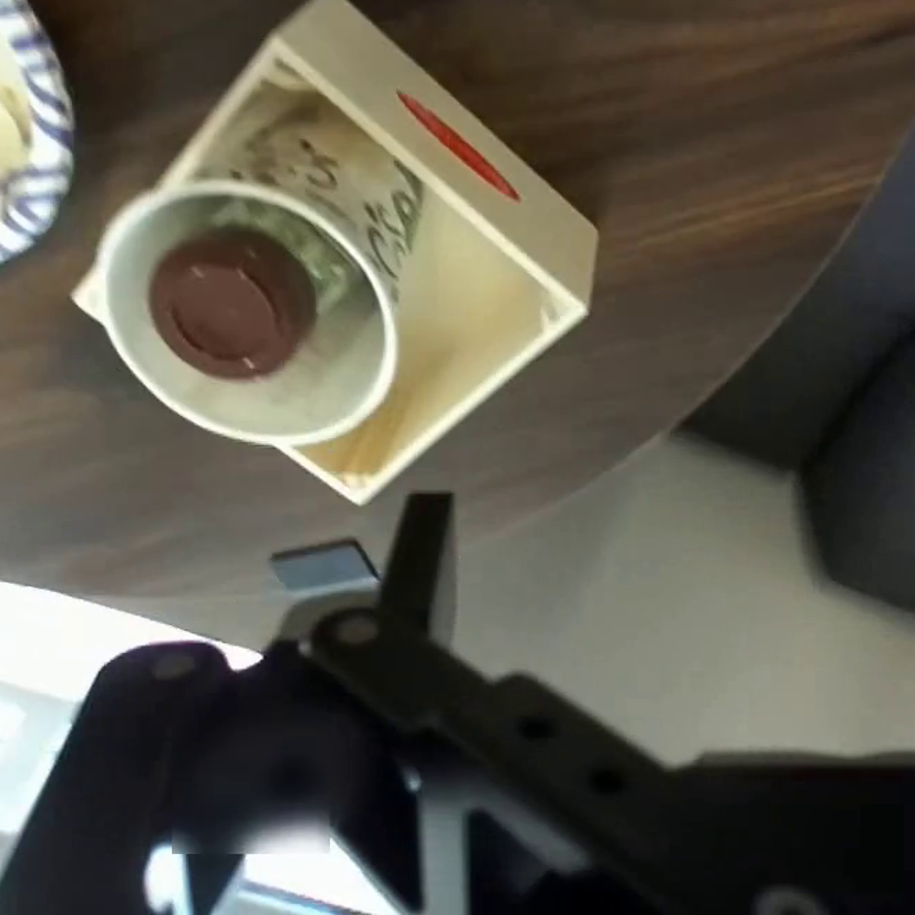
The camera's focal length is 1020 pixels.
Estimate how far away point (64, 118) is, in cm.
36.3
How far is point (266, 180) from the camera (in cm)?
29.2
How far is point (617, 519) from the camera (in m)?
1.180
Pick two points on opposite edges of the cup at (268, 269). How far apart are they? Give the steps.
True size ≈ 8.4 cm
Edges: (178, 179), (388, 389)
Size in pixels = √((388 − 178)² + (389 − 179)²) = 297 px
